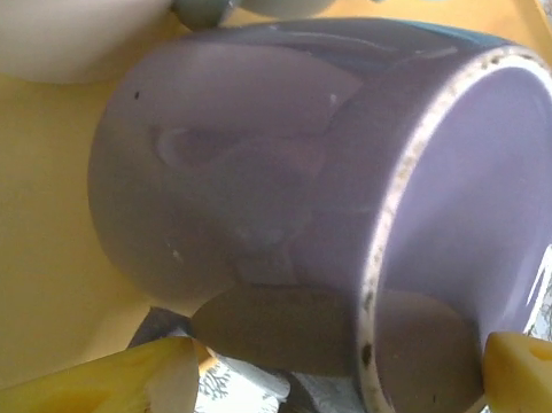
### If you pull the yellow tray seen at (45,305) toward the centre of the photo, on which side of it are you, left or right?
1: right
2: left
1: right

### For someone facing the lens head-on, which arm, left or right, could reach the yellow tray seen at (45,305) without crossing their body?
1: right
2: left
1: right

